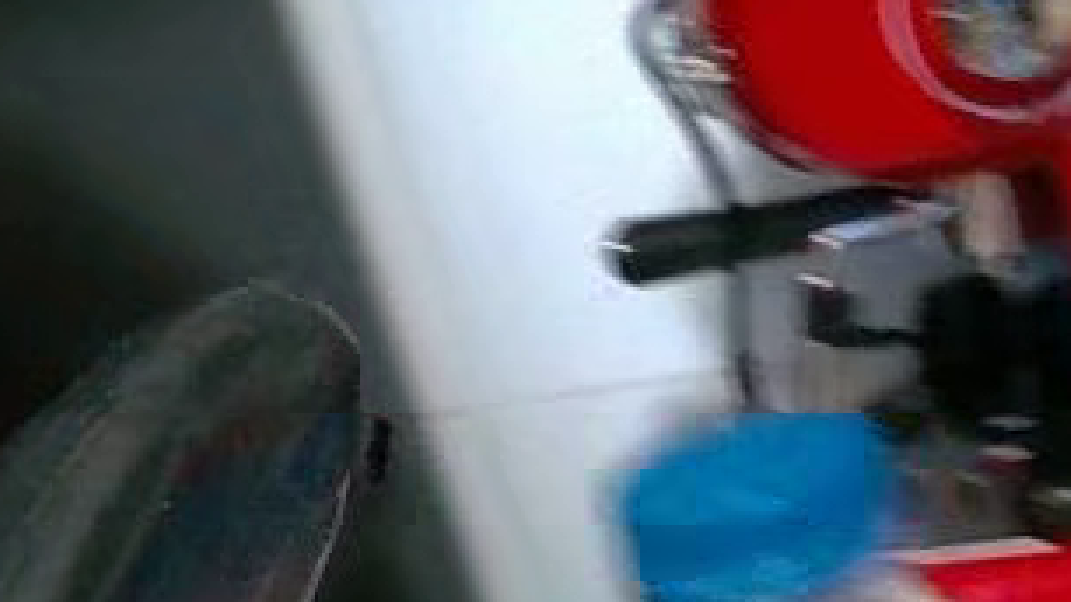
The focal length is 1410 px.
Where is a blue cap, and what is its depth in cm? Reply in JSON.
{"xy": [761, 505], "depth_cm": 13.8}
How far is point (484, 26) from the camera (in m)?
0.685
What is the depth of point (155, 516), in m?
0.068
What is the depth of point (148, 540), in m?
0.067
